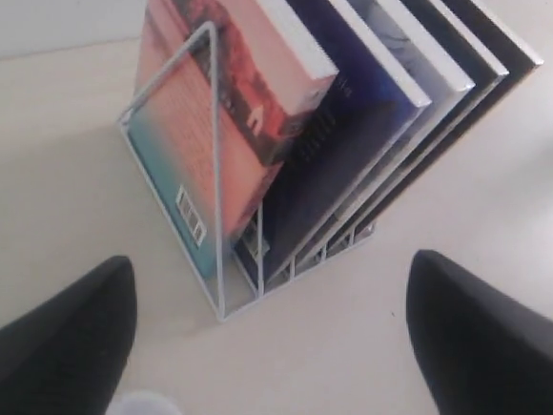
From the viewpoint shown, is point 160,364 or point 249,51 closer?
point 249,51

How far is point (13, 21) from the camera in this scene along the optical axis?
0.38m

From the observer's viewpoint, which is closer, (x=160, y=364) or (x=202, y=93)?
(x=202, y=93)

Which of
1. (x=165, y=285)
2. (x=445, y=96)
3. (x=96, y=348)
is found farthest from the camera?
(x=165, y=285)

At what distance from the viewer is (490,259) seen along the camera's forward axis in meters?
0.45

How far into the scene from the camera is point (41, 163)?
370 mm

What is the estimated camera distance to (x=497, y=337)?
0.08m

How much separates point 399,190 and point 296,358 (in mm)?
142

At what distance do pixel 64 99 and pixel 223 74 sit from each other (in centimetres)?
22.8

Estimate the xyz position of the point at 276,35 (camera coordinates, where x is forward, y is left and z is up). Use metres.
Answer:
(0.196, 0.000, 0.073)

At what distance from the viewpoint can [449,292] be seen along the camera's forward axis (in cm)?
9.8

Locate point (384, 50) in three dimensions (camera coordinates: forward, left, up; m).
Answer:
(0.216, -0.050, 0.073)

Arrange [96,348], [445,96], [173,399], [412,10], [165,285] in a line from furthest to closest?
1. [165,285]
2. [173,399]
3. [412,10]
4. [445,96]
5. [96,348]

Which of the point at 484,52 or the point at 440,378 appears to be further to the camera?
the point at 484,52

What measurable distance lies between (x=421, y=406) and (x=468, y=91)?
247 mm

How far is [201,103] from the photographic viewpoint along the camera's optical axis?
0.901 ft

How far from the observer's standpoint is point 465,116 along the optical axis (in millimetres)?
268

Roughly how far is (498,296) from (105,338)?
8.0 cm

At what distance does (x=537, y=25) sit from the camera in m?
0.71

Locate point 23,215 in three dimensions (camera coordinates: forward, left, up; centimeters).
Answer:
(34.6, 18.5, -0.5)

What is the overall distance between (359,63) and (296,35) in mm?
36

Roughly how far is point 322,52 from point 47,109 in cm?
29.3

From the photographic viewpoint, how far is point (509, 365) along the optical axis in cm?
7.7
